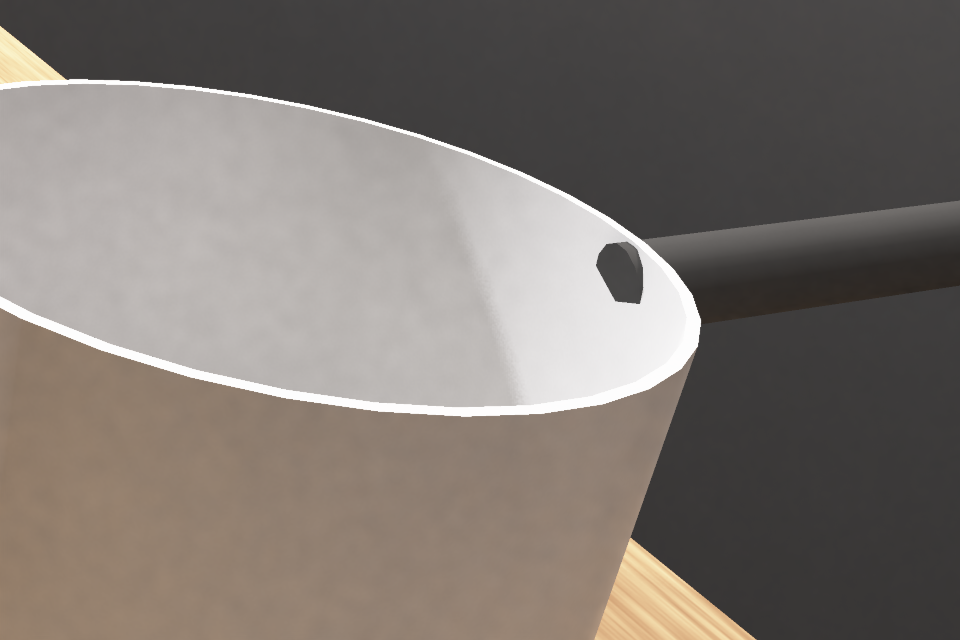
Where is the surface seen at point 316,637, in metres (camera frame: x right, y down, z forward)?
(-0.027, 0.053, 0.264)

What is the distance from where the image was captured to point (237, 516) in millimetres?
252

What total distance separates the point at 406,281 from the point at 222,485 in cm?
16.4

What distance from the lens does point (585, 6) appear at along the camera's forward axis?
35.39 inches

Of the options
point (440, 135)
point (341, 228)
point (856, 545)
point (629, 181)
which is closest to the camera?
point (341, 228)

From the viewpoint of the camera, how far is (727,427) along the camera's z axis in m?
0.831

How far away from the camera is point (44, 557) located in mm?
260

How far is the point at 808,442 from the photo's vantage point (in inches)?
31.05

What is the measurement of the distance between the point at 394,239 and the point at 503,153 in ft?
1.847

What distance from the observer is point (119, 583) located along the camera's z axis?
0.849 feet

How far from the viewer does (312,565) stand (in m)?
0.258

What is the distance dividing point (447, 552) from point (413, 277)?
150mm

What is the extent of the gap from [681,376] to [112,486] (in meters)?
0.110

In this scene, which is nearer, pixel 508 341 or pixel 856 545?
pixel 508 341

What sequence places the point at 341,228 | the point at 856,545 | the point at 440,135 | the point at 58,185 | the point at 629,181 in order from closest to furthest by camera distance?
the point at 58,185, the point at 341,228, the point at 856,545, the point at 629,181, the point at 440,135

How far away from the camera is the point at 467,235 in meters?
0.398

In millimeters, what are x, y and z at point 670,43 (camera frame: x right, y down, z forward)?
(103, -149, 849)

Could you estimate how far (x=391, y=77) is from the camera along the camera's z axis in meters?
1.048

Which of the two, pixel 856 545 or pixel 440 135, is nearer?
pixel 856 545

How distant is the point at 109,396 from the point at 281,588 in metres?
0.043

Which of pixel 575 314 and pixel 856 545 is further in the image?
pixel 856 545

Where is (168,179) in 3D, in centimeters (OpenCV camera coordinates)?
(-7.8, -3.5, 39.4)
